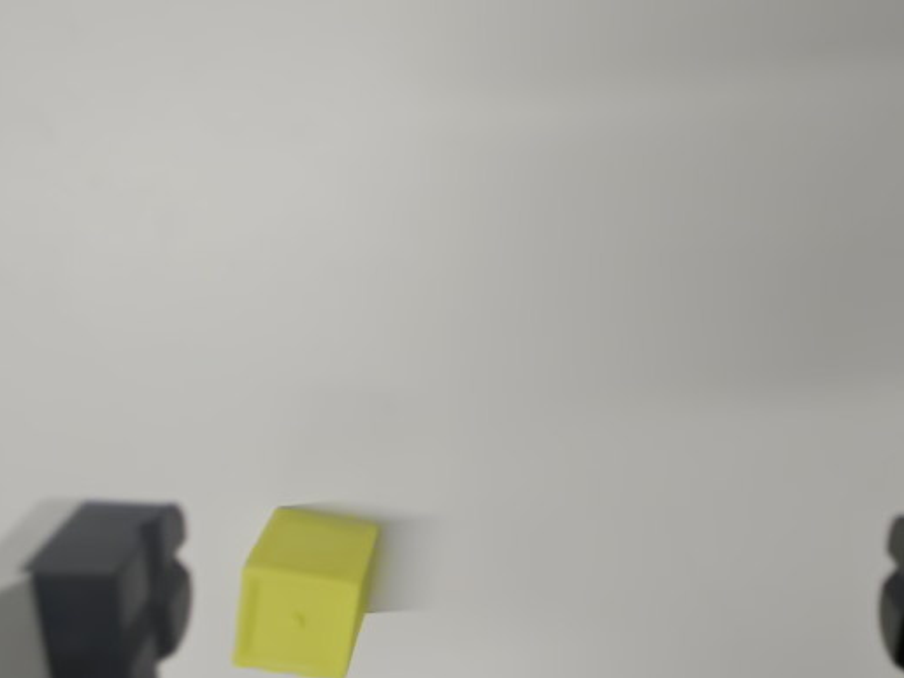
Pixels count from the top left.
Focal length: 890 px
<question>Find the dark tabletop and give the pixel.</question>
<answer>I don't see any dark tabletop in this image.</answer>
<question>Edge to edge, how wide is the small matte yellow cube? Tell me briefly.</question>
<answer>Approximately 6 cm.</answer>
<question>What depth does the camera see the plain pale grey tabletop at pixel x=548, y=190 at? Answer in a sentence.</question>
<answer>The camera is 42 cm from the plain pale grey tabletop at pixel x=548, y=190.</answer>
